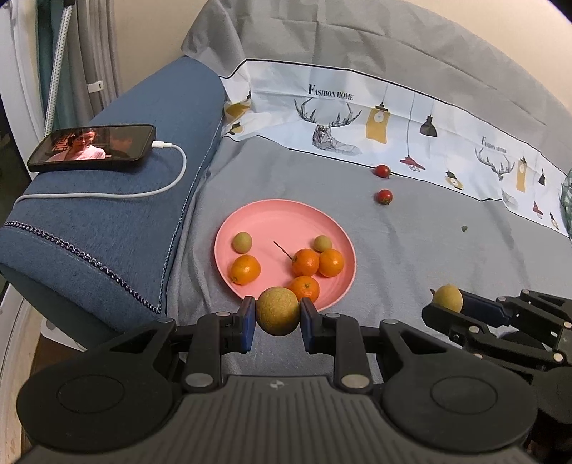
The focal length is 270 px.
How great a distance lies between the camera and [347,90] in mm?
610

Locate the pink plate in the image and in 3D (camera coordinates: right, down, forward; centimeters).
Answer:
[282, 214], at (0.6, -3.9, 42.8)

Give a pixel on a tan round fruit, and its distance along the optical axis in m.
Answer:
(278, 311), 0.130 m

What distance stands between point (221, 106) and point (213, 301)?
0.448m

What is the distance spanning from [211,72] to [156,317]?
535 mm

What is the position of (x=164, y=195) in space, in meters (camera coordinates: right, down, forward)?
(-0.133, -0.051, 0.286)

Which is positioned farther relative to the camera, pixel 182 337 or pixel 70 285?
pixel 70 285

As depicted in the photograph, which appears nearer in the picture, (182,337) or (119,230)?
(182,337)

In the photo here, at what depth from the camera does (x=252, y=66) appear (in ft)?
1.864

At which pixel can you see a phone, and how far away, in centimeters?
[93, 147], 23.0 centimeters

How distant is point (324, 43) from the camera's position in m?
0.539

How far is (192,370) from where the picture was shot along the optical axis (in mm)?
64

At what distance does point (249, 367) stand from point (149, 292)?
140 mm

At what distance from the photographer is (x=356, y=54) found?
551 millimetres

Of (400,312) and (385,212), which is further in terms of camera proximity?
(385,212)

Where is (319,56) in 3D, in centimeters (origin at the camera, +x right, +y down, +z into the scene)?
(10.5, -47.1, 56.5)

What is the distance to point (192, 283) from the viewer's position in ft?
1.028

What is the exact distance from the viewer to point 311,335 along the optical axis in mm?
99

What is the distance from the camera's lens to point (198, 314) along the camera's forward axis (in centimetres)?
29.3

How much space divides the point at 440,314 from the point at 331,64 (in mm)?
659
